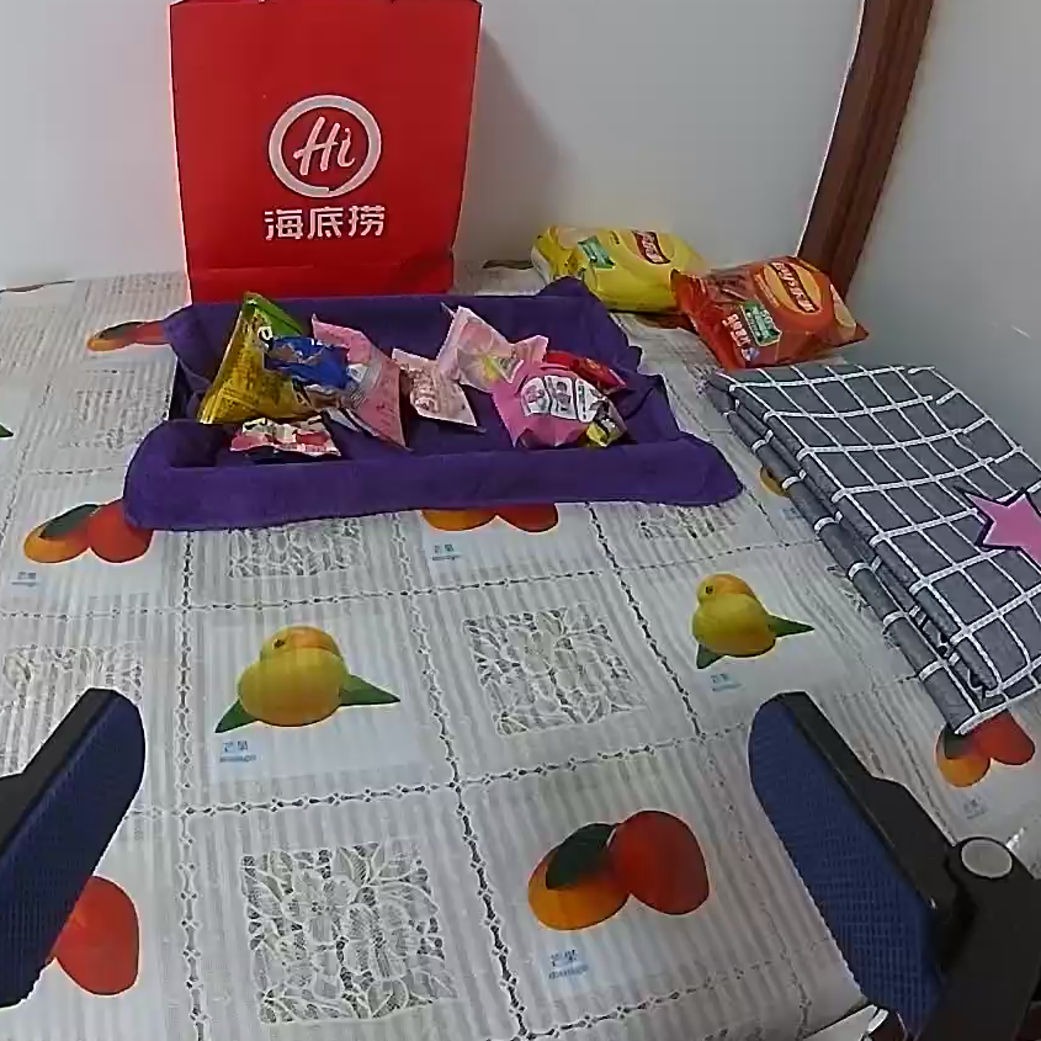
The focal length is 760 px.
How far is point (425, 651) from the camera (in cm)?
38.2
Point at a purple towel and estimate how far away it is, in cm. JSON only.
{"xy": [182, 482], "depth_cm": 41.4}
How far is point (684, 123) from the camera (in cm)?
69.3
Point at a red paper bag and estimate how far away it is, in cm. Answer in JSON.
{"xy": [319, 104], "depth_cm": 50.0}
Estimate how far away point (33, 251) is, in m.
0.631
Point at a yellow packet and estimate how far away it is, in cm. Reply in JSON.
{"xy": [627, 271], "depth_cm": 66.3}
